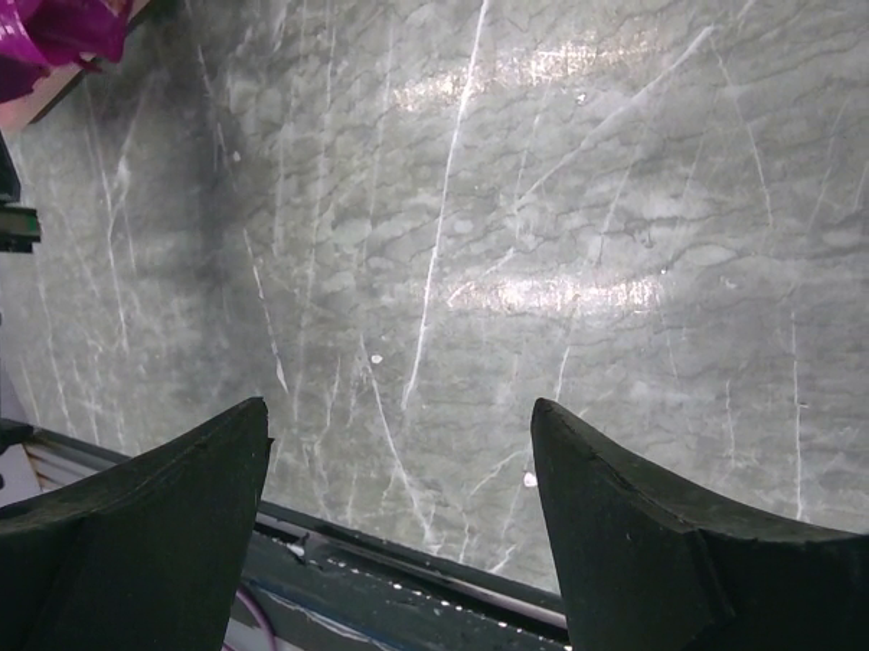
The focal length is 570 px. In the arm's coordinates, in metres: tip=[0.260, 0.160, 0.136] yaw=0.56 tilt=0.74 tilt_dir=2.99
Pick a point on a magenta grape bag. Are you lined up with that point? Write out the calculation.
Magenta grape bag: pixel (41, 35)
Going straight down, the gripper lands at: (574, 288)
Gap right in the image ≈ -0.201 m
Gap up in the image ≈ 0.100 m
Image right, in the arm's axes = (cos(yaw), sin(yaw)) = (cos(0.56), sin(0.56)) = (0.847, 0.531)
Image up, in the arm's axes = (-sin(yaw), cos(yaw)) = (-0.531, 0.847)
Move = gap right * image right + gap up * image up = -0.201 * (0.847, 0.531) + 0.100 * (-0.531, 0.847) = (-0.223, -0.022) m
Target = tip + move = (0.260, 0.160) + (-0.223, -0.022) = (0.037, 0.138) m
Distance to move = sqrt((-0.223)^2 + (-0.022)^2) = 0.224 m
Lined up (within 0.02 m)? 0.224 >= 0.02, so no
